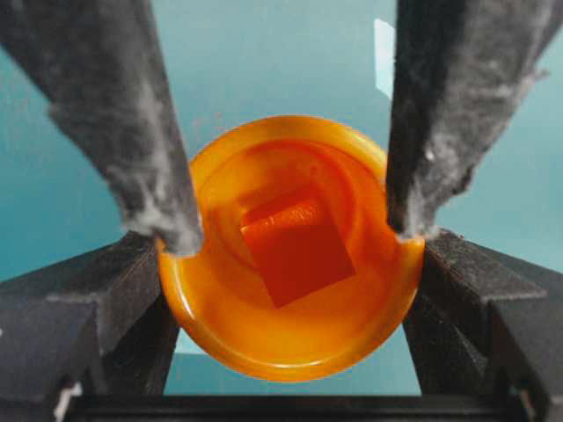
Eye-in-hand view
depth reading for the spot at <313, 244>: 114 mm
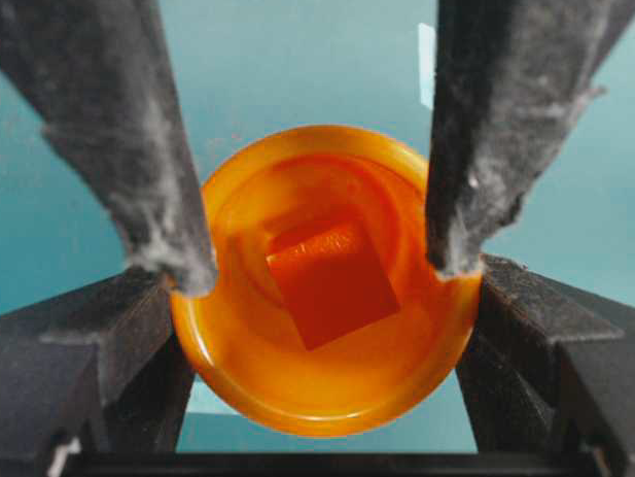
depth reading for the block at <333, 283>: 114 mm
